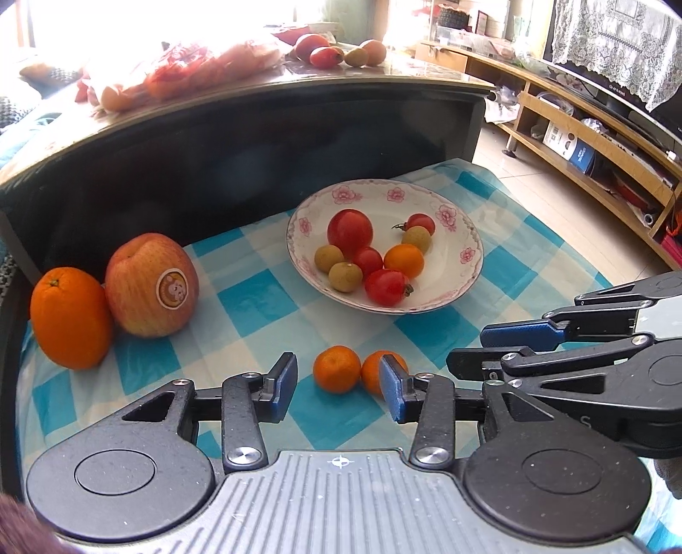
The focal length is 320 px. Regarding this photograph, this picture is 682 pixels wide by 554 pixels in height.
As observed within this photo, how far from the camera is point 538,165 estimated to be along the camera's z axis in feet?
3.589

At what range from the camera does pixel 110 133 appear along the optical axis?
194 millimetres

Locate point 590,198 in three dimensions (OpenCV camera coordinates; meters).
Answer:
(1.009, -0.364, 0.980)

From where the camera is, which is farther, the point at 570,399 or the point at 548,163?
the point at 548,163

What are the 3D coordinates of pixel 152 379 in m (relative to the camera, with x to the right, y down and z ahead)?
(-0.145, 0.070, 0.205)

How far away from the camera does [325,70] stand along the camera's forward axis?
0.286 m

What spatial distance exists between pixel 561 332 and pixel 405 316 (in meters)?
0.137

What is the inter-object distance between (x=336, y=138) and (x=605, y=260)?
94.1cm

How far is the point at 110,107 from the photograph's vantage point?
200 millimetres

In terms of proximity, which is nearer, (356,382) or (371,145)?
(356,382)

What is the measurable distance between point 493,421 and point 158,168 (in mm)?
305

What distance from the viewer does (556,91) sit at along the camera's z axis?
786mm

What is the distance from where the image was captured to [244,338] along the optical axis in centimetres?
24.0

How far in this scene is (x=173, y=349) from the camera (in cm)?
22.5

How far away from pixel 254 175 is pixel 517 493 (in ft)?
1.049

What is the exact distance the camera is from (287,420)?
0.652 ft

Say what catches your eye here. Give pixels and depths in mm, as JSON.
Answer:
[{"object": "stickered apple", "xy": [151, 286], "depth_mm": 186}, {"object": "wooden TV shelf", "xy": [588, 141], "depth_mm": 746}, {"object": "white flowered plate", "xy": [460, 281], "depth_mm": 254}, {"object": "dark low table", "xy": [256, 141], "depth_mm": 274}]

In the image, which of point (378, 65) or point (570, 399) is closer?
point (570, 399)
